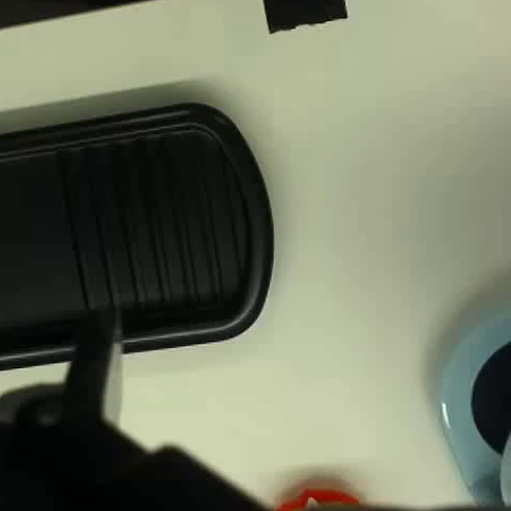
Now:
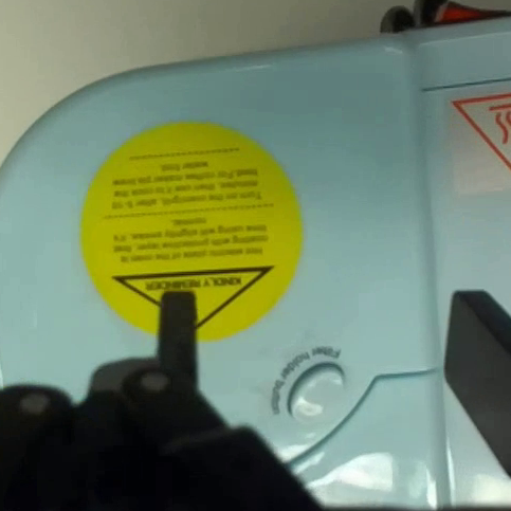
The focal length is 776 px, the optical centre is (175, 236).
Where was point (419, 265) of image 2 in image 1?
out of view
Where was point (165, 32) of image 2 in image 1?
[453, 257]
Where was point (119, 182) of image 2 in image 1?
out of view
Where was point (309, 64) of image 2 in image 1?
out of view
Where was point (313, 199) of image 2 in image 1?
out of view
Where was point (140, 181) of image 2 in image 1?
out of view
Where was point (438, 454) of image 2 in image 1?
out of view
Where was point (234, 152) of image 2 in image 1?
out of view
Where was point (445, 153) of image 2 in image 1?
out of view
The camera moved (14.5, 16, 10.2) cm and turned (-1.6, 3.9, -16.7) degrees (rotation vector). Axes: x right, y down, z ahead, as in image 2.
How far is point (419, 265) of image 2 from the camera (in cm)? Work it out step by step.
Same point in image 1: out of view, so can't triangulate
Depth ~ 22.4 cm
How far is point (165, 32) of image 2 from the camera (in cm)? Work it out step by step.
Same point in image 1: (453, 257)
Lens distortion: small
Corrected for the turn = (453, 257) rotated by (1.6, -3.9, 16.7) degrees = (381, 305)
Parallax in y = 305 - 32 = 273 px
Pixels from centre = 305 - 236 = 69 px
Depth = (focal length * move down - pixels from centre * move ahead) / parallax = (776 * 16 - 69 * 10.2) / 273 = (12416 - 703.8) / 273 = 11712.2 / 273 = 42.9 cm
